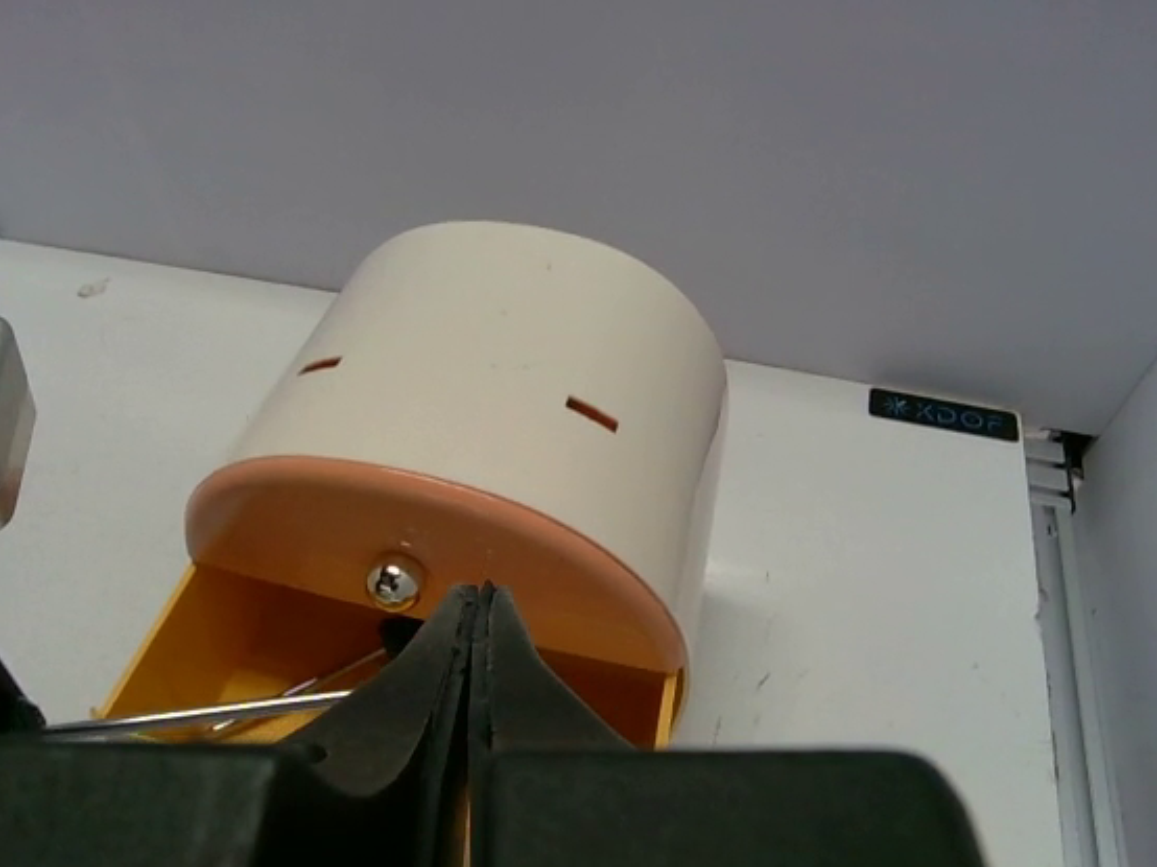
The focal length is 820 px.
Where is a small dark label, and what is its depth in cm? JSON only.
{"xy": [953, 416], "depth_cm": 63.6}
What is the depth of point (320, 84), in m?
0.613
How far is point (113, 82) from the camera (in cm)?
66.7
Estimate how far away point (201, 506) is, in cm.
33.0
